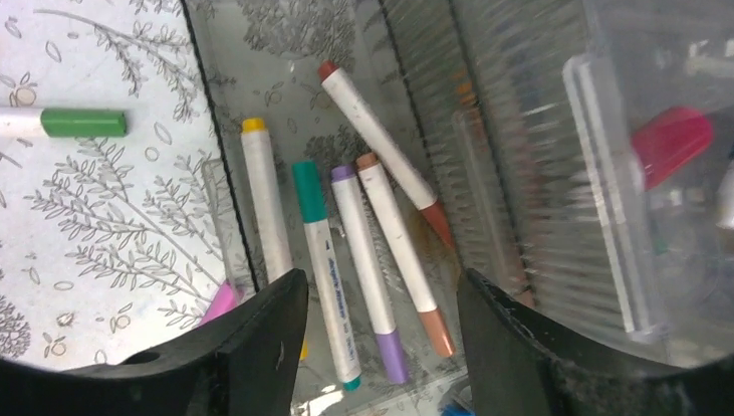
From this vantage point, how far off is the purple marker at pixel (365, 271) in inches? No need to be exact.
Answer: 9
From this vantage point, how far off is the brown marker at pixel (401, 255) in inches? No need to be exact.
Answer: 9
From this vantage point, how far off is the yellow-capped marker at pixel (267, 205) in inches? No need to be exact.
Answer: 9
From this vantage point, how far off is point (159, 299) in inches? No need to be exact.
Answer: 9
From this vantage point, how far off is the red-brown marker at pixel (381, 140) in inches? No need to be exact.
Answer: 9
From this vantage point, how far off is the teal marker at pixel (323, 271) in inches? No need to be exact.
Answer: 9
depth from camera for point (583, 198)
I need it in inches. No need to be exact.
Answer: 4
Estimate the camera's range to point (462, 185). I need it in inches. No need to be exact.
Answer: 7
